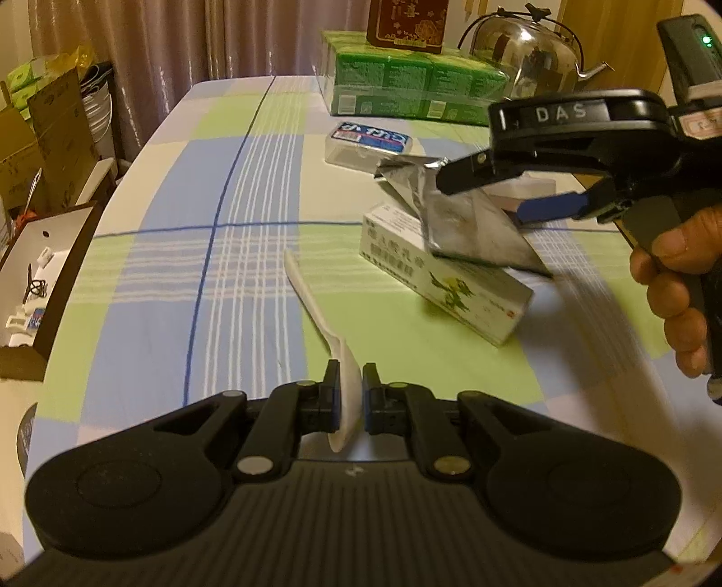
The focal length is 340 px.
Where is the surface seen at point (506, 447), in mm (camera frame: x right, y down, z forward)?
(32, 34, 62)

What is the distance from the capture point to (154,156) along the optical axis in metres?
0.33

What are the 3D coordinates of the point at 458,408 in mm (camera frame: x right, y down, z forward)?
(29, 34, 90)

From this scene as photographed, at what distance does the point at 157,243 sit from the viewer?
0.800 feet

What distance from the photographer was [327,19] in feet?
3.46

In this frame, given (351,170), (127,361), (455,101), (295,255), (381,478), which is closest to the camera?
(381,478)

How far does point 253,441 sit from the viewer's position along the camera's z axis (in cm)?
6.8

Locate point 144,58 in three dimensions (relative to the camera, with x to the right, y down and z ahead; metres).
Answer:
(-0.889, -0.971, 0.945)

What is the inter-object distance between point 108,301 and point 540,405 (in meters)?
0.31

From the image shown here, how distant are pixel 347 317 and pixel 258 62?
1.41 metres

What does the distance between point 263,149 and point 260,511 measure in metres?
0.37

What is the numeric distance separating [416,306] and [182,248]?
0.611 ft

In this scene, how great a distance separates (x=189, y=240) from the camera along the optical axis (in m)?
0.25

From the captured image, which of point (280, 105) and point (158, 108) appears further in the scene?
point (158, 108)

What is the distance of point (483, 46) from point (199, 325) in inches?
25.36

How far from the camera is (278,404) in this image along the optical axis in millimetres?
88

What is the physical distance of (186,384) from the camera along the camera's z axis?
0.17m

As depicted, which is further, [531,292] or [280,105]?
[280,105]

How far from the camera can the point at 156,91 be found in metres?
1.07

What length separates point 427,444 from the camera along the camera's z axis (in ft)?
0.22

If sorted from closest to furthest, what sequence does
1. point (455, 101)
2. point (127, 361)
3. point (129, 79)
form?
1. point (127, 361)
2. point (455, 101)
3. point (129, 79)

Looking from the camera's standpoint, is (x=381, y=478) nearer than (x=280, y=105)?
Yes

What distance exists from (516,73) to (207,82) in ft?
1.91
